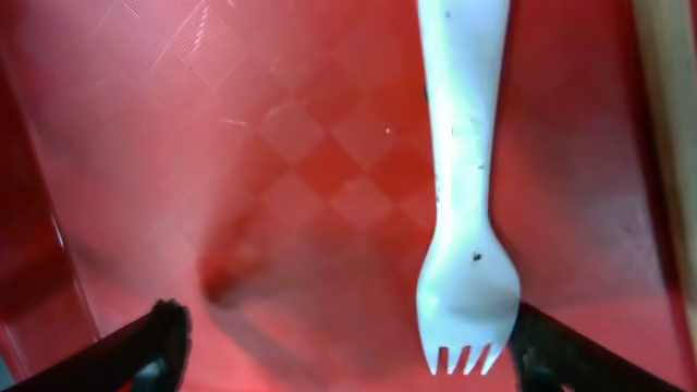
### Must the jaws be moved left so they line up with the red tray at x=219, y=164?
yes

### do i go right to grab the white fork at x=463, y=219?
yes

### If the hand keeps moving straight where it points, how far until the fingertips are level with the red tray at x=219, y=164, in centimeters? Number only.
1.1

